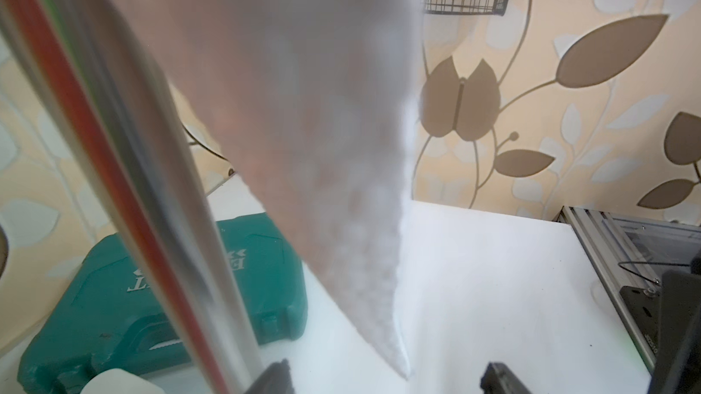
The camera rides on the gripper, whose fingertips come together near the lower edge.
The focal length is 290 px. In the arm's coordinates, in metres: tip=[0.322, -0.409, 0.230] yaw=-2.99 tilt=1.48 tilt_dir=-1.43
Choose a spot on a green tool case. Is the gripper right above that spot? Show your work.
Green tool case: pixel (106, 329)
Where the gripper would land: below the picture
Gap right in the picture ≈ -0.268 m
Gap up in the picture ≈ 0.127 m
Picture right, in the arm's axes = (cos(yaw), sin(yaw)) = (cos(-2.99), sin(-2.99)) = (-0.989, -0.151)
Picture up, in the arm's axes = (-sin(yaw), cos(yaw)) = (0.151, -0.989)
Move = gap right × picture right + gap up × picture up = -0.268 × (-0.989, -0.151) + 0.127 × (0.151, -0.989) = (0.284, -0.085) m
Goal = tip + move = (0.322, -0.409) + (0.284, -0.085) = (0.606, -0.494) m
Length of the move = √(0.284² + (-0.085)²) = 0.296 m
Lined up (within 0.02 m)? 0.296 ≥ 0.02, so no
